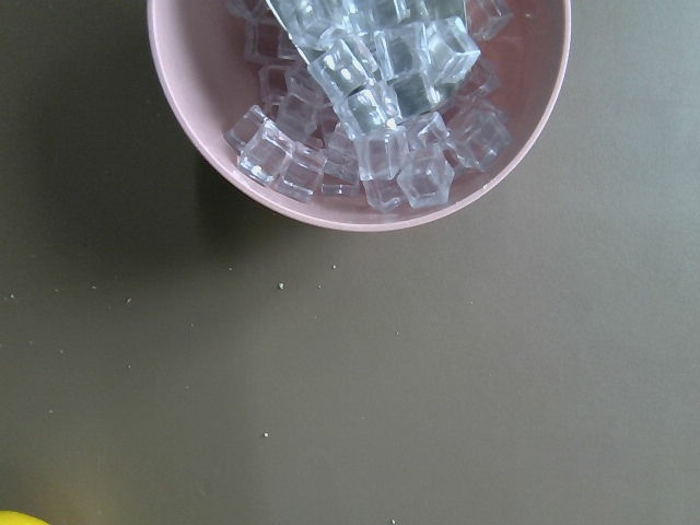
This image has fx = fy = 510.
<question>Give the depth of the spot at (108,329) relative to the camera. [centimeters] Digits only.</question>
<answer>32.9</answer>
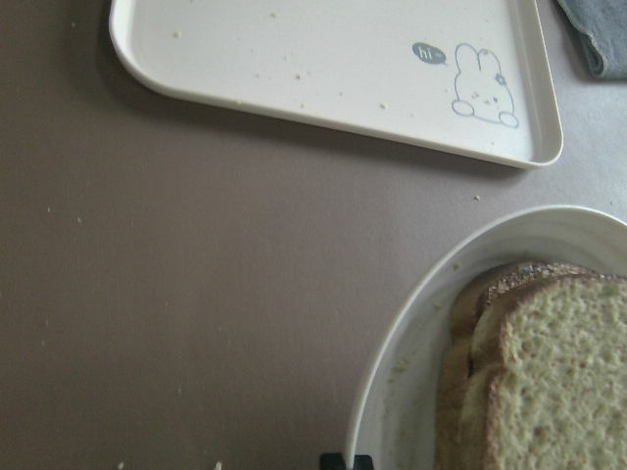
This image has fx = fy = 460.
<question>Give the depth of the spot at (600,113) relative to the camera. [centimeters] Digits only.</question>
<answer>38.4</answer>
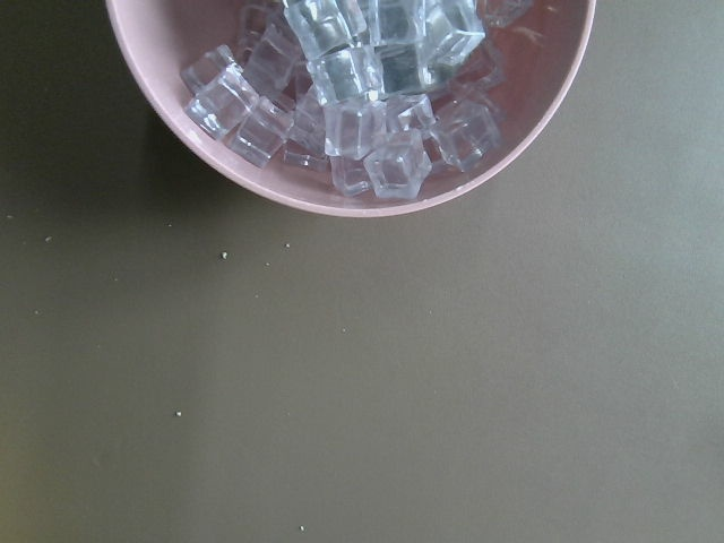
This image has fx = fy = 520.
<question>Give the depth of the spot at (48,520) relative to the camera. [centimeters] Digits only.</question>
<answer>31.5</answer>
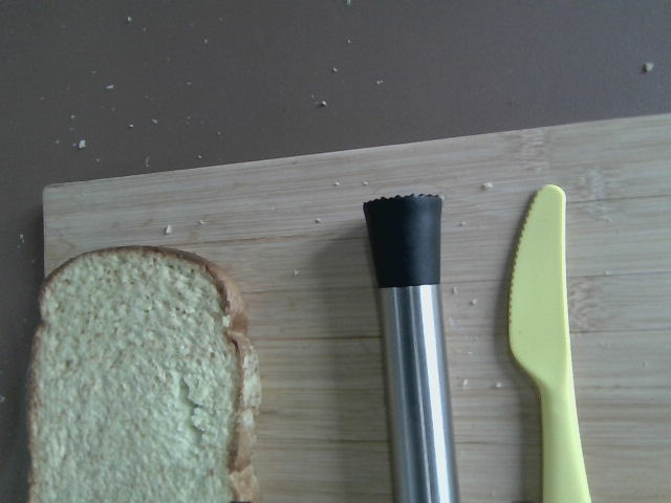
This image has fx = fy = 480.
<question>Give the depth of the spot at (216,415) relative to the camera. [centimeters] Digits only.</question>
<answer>20.9</answer>
